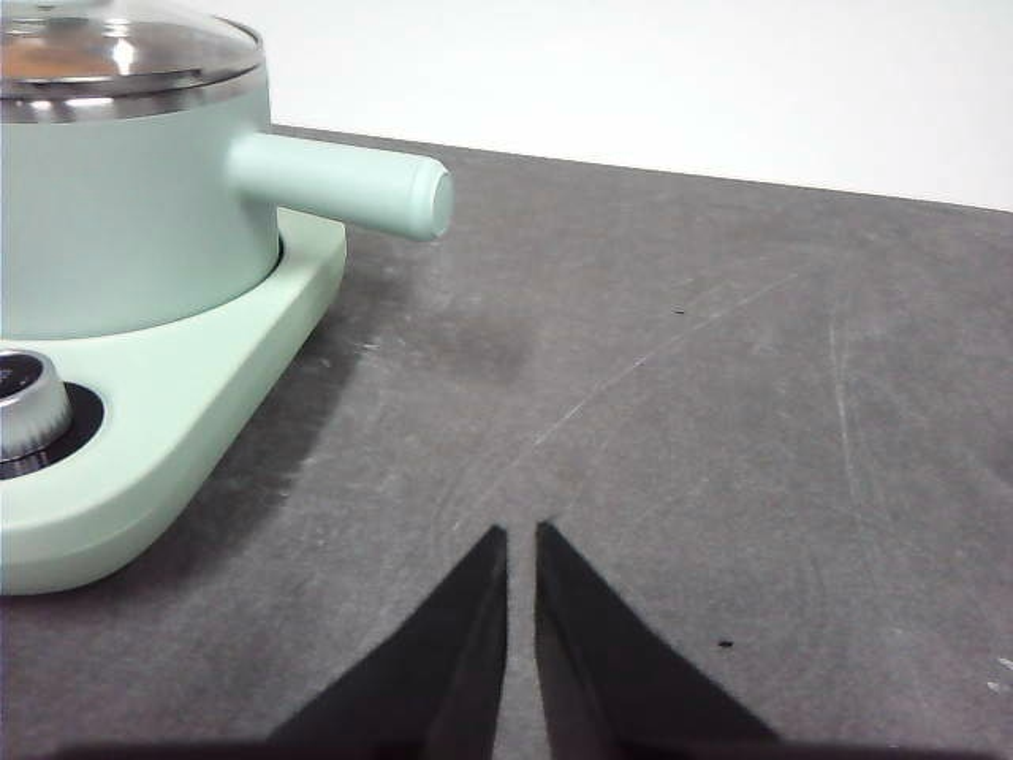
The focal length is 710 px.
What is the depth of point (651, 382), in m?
0.39
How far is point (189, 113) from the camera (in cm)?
25.5
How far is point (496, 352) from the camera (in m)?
0.40
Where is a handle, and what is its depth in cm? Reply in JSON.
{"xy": [341, 181], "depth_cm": 27.2}
